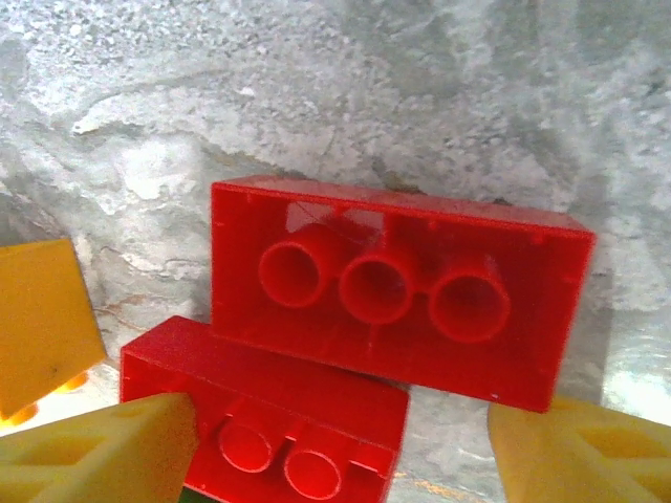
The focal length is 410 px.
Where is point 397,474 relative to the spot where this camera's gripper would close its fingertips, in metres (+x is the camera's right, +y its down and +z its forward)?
(0.015, 0.023, 0.013)

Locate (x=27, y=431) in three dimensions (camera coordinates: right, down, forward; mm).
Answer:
(-54, 31, 71)

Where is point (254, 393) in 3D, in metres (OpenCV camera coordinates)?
(-0.018, 0.030, 0.087)

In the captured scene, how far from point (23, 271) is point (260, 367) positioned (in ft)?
0.213

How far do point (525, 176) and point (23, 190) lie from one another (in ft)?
0.437

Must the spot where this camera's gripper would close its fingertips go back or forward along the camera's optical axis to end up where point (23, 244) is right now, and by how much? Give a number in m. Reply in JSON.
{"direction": "forward", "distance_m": 0.023}

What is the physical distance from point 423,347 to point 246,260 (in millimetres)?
39

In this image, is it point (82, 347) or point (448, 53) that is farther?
point (82, 347)

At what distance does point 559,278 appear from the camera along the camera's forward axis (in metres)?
0.065

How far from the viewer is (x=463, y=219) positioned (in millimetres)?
64

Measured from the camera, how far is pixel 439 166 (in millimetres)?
85

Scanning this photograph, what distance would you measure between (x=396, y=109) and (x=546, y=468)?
2.84 inches

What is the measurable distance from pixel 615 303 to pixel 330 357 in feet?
0.192

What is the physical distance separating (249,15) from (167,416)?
3.36 inches

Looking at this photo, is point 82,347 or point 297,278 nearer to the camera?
point 297,278

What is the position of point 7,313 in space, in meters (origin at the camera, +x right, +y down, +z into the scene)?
(-0.077, 0.015, 0.095)

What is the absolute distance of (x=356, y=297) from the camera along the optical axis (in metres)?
0.076

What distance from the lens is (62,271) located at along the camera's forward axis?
112 millimetres

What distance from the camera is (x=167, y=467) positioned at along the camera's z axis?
80 mm

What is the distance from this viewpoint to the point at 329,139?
89 mm

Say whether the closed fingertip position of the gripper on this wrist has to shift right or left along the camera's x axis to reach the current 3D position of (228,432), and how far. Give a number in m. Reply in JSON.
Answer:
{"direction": "left", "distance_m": 0.025}

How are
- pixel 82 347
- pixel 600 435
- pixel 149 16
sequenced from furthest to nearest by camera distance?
pixel 82 347, pixel 149 16, pixel 600 435

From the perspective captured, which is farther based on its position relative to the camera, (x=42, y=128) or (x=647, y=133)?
(x=42, y=128)

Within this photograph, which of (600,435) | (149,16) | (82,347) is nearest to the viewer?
(600,435)

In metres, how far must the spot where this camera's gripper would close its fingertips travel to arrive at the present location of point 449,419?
0.027

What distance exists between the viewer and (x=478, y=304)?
0.250 ft

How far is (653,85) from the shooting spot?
71 millimetres
